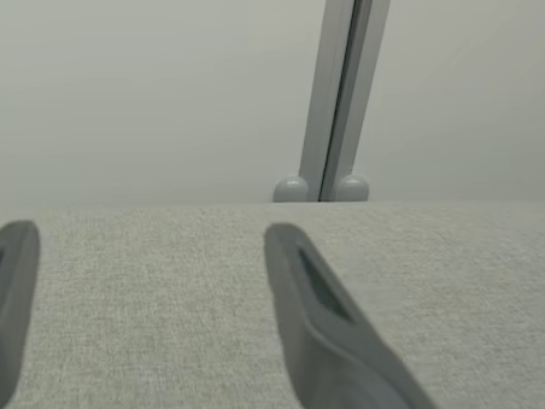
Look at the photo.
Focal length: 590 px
Question: Find the distance between the spot at <528, 21> and the camera.
(1) 0.343m
(2) 0.668m
Answer: (2)

Question: Find the distance between the spot at <87, 323> and the camera.
(1) 0.114m
(2) 0.078m
(3) 0.167m
(4) 0.245m
Answer: (4)

Question: Find the distance between the spot at <378, 208> and the camera.
(1) 0.838m
(2) 3.969m
(3) 0.385m
(4) 1.824m
Answer: (3)

